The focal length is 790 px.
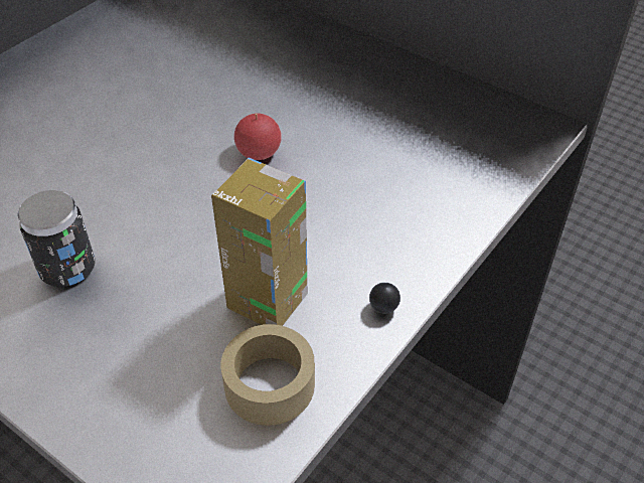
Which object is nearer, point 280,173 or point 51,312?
point 280,173

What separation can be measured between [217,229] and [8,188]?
431 mm

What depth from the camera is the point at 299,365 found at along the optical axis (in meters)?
0.924

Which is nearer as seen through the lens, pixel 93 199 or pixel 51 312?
pixel 51 312

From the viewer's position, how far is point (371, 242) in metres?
1.083

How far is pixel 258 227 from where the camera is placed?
0.851m

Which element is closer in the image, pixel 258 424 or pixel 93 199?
pixel 258 424

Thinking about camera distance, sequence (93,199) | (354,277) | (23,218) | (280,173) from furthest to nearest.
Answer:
(93,199), (354,277), (23,218), (280,173)

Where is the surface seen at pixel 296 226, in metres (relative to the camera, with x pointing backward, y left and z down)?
(-0.901, 0.029, -0.017)

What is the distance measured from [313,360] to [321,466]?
3.096 feet

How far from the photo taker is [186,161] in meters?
1.195

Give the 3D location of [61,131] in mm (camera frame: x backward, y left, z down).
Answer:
(-1243, 410, -174)

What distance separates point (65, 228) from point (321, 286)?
0.327m

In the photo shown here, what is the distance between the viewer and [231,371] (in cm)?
88.3

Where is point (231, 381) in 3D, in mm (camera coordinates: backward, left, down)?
(-874, 100, 155)

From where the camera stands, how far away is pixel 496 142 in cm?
122.7

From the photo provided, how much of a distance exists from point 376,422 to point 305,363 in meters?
1.000

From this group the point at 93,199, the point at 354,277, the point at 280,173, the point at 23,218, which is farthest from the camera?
the point at 93,199

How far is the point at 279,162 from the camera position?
119.4cm

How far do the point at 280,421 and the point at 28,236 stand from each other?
381mm

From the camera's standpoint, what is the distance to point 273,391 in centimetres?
86.5

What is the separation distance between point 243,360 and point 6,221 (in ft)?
1.405

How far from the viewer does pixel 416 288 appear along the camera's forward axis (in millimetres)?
1027
